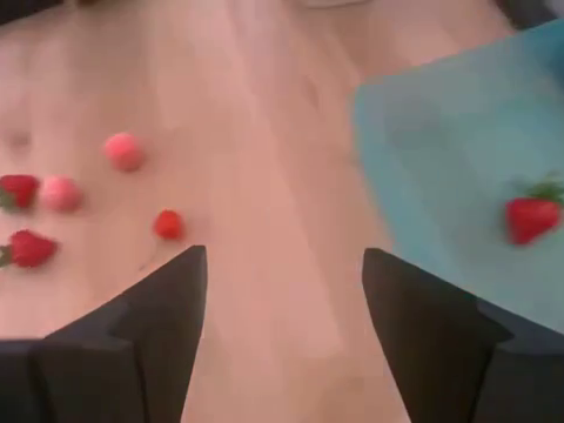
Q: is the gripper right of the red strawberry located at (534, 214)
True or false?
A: false
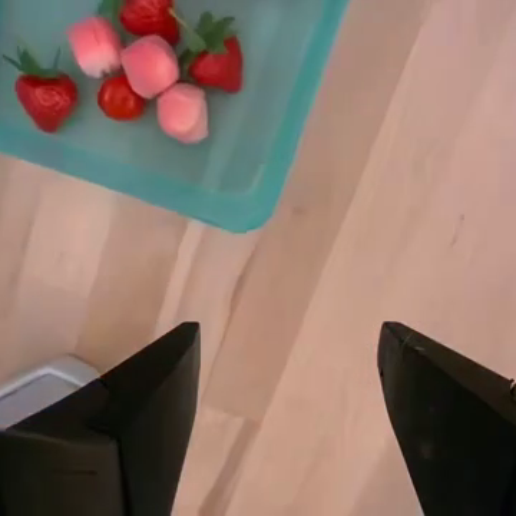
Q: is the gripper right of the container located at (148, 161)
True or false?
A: true
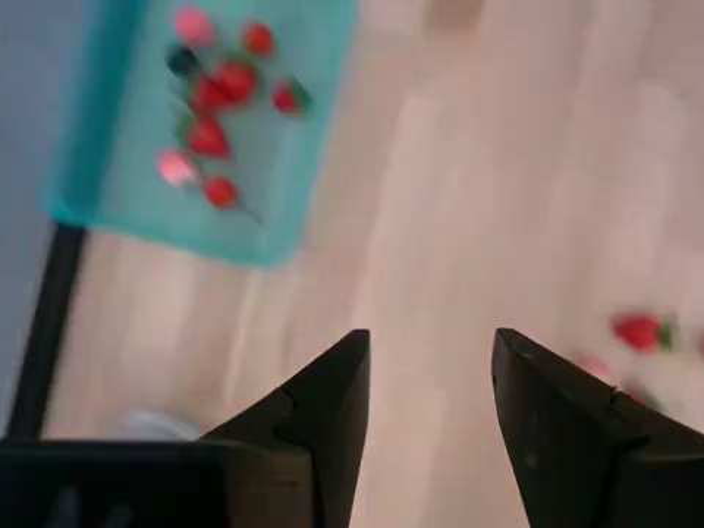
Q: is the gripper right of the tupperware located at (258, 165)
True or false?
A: true
